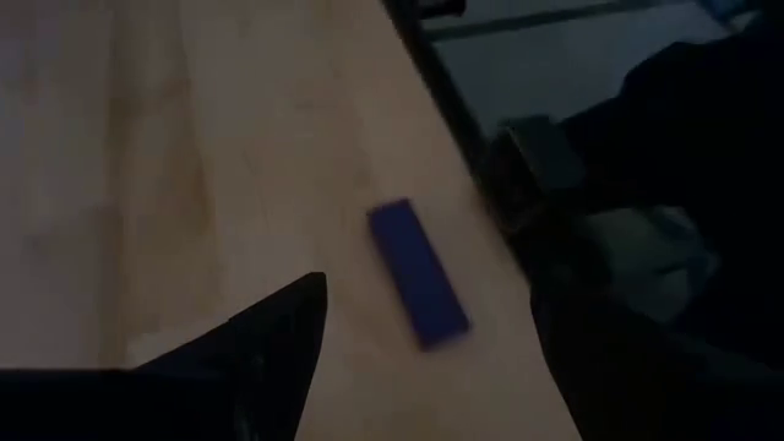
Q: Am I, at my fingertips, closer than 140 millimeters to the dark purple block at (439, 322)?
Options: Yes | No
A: Yes
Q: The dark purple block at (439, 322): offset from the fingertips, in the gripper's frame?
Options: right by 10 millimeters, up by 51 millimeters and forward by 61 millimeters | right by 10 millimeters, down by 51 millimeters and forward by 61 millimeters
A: right by 10 millimeters, down by 51 millimeters and forward by 61 millimeters
